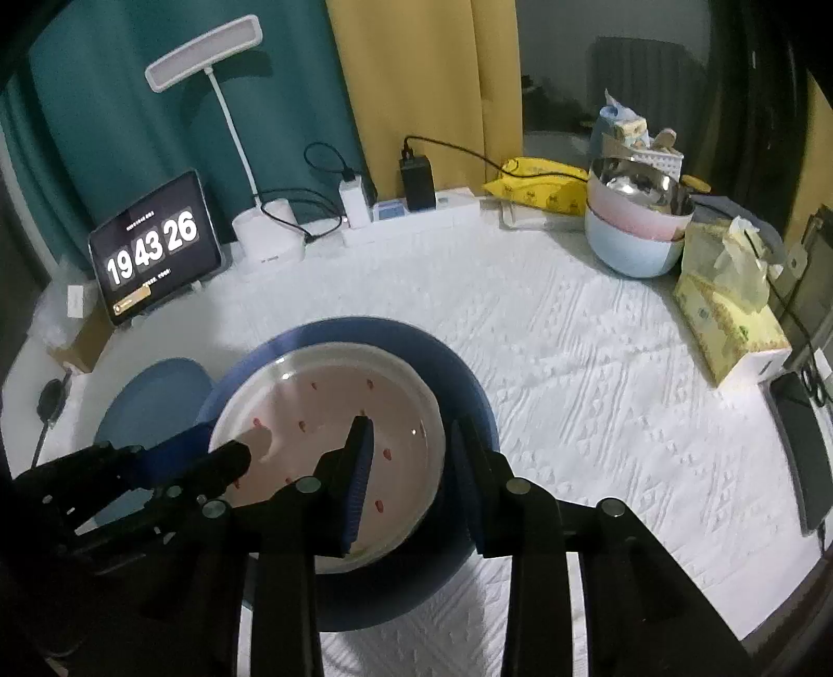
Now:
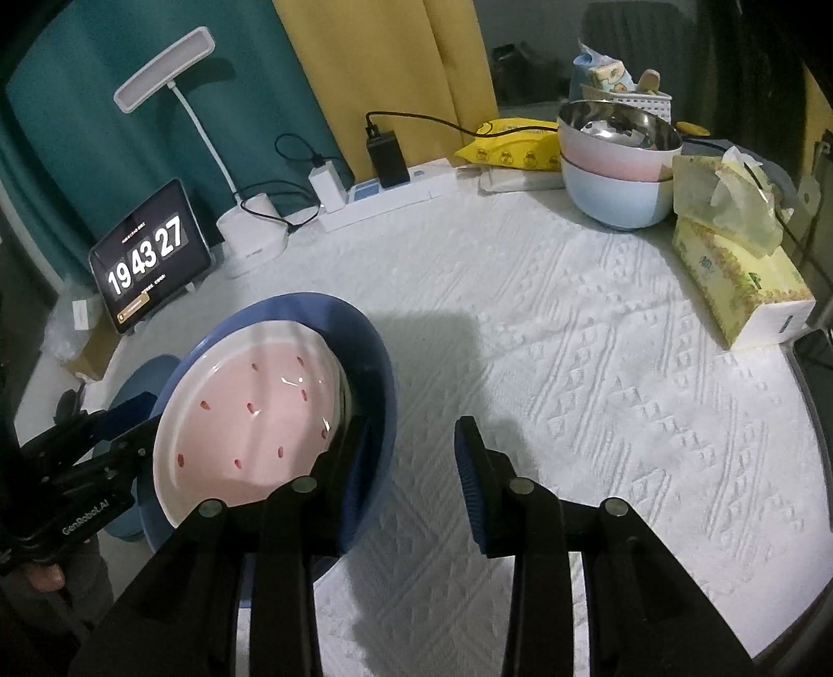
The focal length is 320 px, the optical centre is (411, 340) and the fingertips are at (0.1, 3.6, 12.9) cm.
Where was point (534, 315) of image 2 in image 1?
[560, 350]
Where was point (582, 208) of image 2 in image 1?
[600, 255]
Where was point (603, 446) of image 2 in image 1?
[620, 464]
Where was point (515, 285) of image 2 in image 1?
[542, 320]
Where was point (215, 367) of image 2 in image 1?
[271, 386]
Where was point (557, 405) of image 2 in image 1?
[584, 430]
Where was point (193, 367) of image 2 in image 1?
[247, 385]
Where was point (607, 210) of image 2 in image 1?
[621, 260]
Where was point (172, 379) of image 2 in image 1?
[217, 394]
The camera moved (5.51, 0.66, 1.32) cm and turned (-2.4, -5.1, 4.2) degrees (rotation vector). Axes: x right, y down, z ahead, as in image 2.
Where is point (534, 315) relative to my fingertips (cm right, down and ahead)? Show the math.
In image 1: (560, 350)
Lens distortion: too large to triangulate
Depth ≈ 21.8 cm
Right of the camera ≈ 8.8 cm
Down from the camera ≈ -1.8 cm
From the fingertips = (right, down, depth) - fingertips = (8.8, -1.8, 21.8) - (0.1, 3.6, 12.9) = (8.7, -5.4, 8.9) cm
Between the fingers? no
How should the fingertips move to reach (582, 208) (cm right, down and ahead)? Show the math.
In image 1: (600, 255)
Lens distortion: too large to triangulate
Depth ≈ 24.6 cm
Right of the camera ≈ 15.7 cm
Down from the camera ≈ -12.2 cm
From the fingertips = (right, down, depth) - fingertips = (15.7, -12.2, 24.6) - (0.1, 3.6, 12.9) = (15.6, -15.8, 11.7) cm
Between the fingers? no
